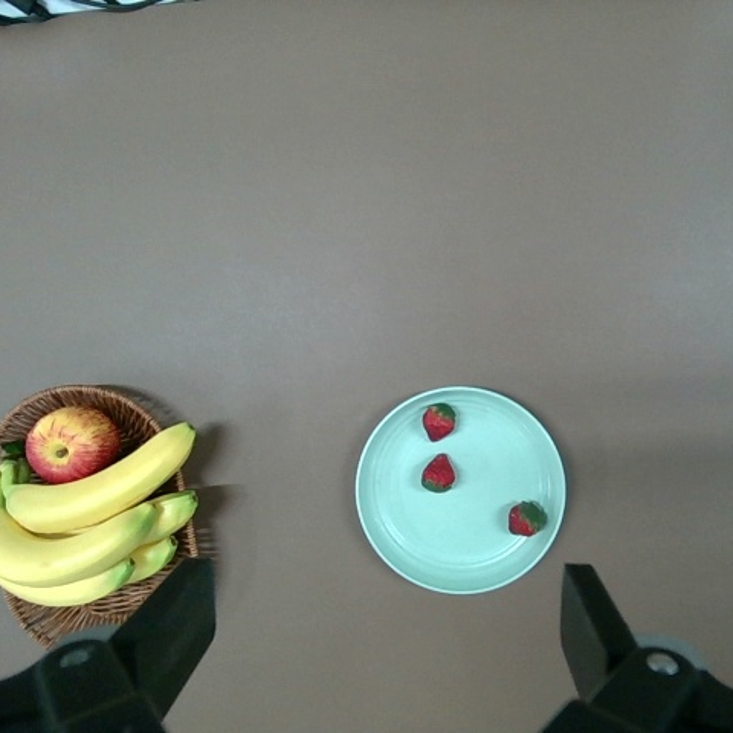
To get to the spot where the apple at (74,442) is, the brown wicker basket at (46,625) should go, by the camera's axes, 6.1 cm to the right, 19.0 cm up and 5.4 cm back.
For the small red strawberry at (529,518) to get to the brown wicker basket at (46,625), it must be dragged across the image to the left.
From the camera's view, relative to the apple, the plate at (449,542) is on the right.
